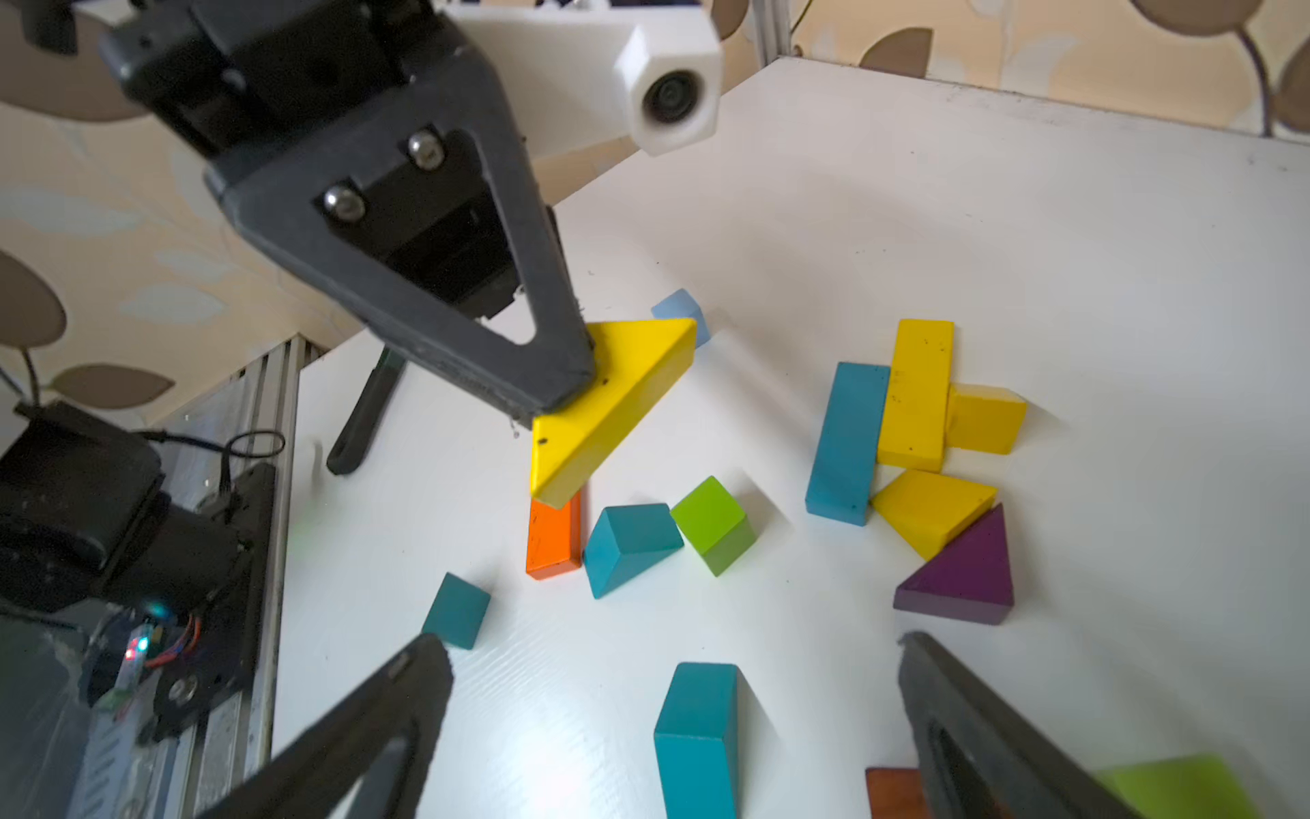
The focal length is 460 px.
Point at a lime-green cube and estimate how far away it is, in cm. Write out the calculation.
Location: (711, 516)
Endpoints: (690, 494), (739, 555)
Size in the image = sqrt((739 - 690)^2 + (555 - 494)^2) = 78 px
True size ≈ 3.9 cm
Depth = focal length * true size / size in the image = 460 * 3.9 / 78 = 23.0 cm
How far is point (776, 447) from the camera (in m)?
0.276
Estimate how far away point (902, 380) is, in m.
0.258
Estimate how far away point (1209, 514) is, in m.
0.192
